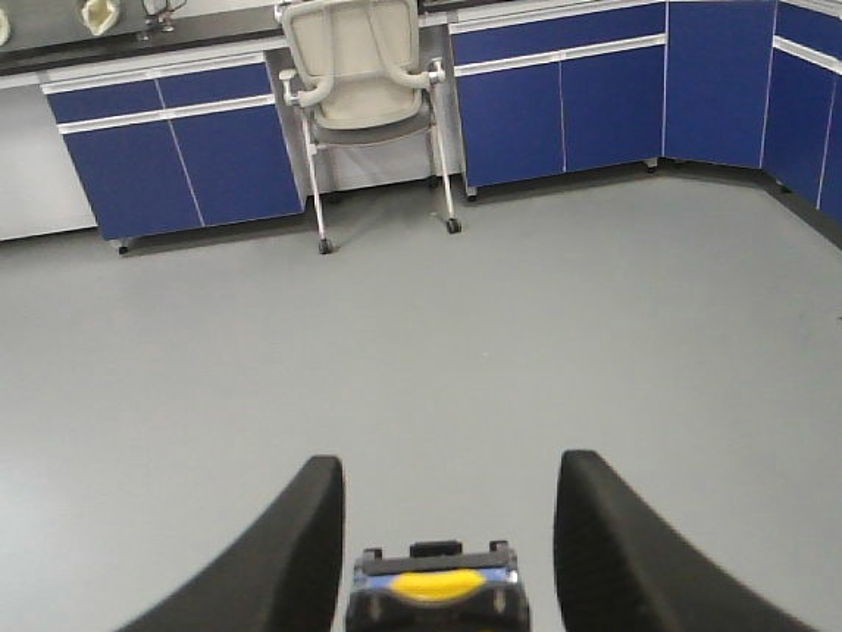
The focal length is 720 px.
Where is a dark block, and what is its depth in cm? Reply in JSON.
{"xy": [437, 610], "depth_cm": 11.3}
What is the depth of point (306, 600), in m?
0.089
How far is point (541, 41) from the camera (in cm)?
264.3
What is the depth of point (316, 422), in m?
1.812
